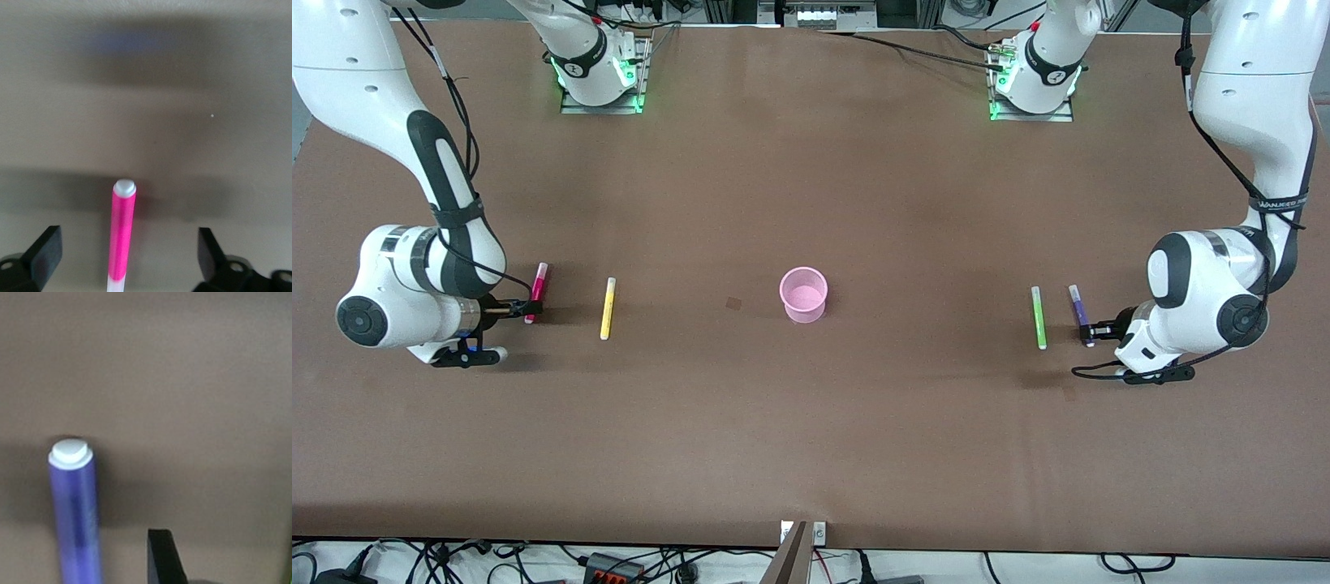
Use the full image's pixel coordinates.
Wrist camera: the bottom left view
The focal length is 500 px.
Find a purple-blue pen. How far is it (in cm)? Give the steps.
Location: (80, 555)
Edge pixels: (59, 556), (100, 553)
Apparent span = √((100 − 59)² + (556 − 553)²) = 41 px
True span ≈ 1.6 cm
Depth = focal length × true span / apparent span = 500 × 1.6 / 41 = 19.5 cm
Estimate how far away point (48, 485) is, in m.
0.187
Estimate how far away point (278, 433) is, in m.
0.180
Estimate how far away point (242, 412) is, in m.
0.177
